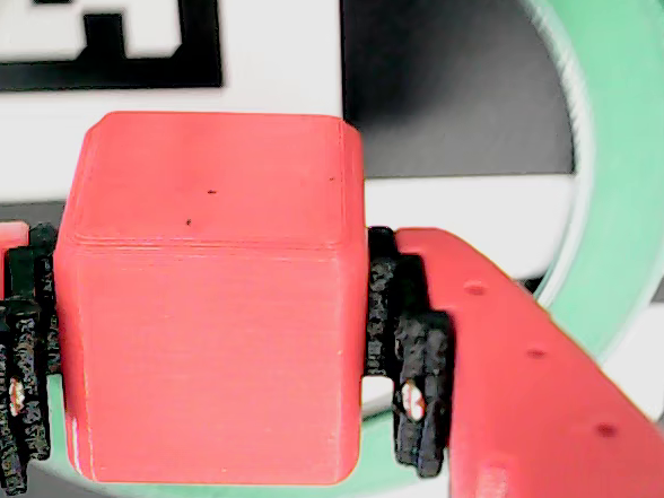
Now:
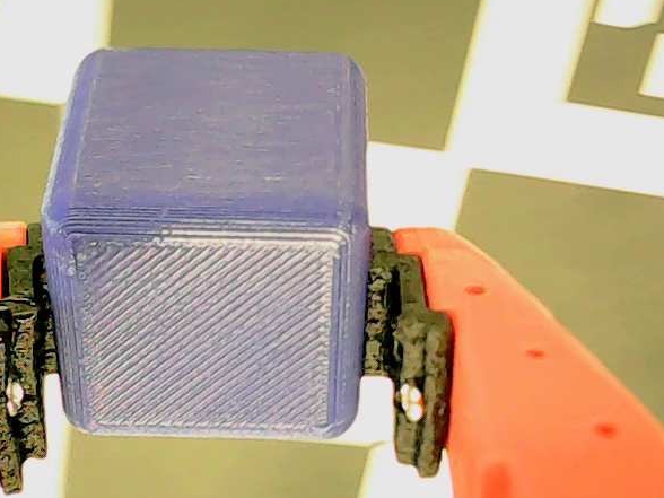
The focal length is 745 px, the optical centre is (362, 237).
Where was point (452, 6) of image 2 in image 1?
out of view
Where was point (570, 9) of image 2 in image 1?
out of view
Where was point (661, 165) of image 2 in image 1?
out of view
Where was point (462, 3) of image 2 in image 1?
out of view
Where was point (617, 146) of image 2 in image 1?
out of view
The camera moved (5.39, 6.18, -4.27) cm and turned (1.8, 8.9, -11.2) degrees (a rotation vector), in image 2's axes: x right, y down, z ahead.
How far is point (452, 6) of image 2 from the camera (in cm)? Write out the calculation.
Match in image 1: out of view, so can't triangulate
Depth ≈ 27.1 cm
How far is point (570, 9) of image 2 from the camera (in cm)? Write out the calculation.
Match in image 1: out of view, so can't triangulate
Depth ≈ 27.2 cm
